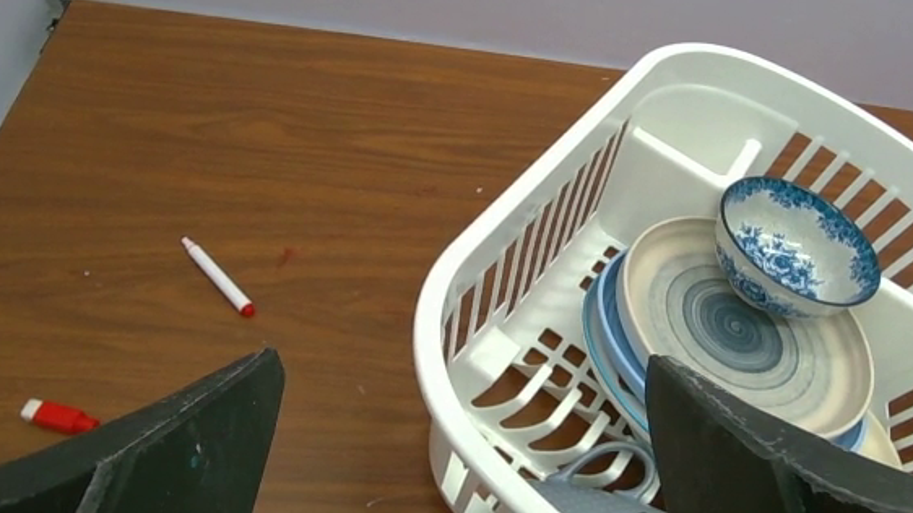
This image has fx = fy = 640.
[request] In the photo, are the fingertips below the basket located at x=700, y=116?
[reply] Yes.
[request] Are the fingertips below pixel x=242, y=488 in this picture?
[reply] No.
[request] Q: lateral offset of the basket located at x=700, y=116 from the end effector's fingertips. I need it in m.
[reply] Approximately 0.175 m to the right.
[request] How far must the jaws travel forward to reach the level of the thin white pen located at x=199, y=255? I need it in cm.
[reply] About 23.4 cm, forward only.
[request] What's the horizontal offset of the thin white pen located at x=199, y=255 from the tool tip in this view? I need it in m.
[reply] My estimate is 0.207 m to the left.
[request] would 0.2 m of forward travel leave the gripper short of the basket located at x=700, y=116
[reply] Yes.
